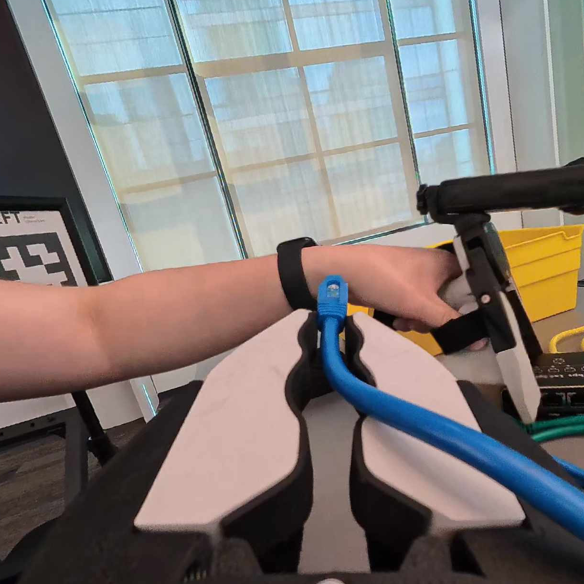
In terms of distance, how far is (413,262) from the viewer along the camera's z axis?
0.961 ft

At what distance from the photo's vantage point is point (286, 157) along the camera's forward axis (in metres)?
3.042

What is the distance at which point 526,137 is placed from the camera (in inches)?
123.72

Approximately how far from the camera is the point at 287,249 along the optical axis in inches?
12.84

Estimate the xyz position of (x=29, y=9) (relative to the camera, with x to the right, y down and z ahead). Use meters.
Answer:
(-1.485, -1.606, 2.658)

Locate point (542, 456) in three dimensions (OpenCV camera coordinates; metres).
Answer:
(0.050, 0.033, 0.067)

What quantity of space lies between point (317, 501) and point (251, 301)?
0.165m

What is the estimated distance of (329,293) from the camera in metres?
0.142

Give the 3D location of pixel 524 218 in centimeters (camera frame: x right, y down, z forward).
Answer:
(209.6, -64.6, 331.4)

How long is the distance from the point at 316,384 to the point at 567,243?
13.23 inches

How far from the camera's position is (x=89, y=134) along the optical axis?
2.750m

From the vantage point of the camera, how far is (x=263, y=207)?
302.6cm

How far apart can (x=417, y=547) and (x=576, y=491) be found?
26 mm

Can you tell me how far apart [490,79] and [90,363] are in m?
3.824

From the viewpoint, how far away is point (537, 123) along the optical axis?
303.1 centimetres

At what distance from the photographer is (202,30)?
2904 mm
